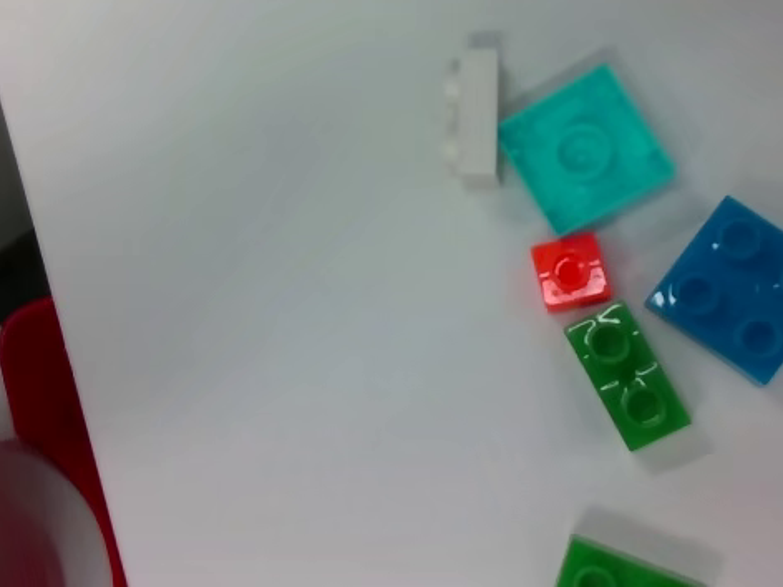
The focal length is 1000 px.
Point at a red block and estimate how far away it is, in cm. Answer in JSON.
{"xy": [573, 276], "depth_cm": 23.6}
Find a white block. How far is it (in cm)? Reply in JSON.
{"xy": [470, 148], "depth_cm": 24.2}
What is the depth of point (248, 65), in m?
0.271
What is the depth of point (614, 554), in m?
0.226
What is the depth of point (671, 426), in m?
0.225
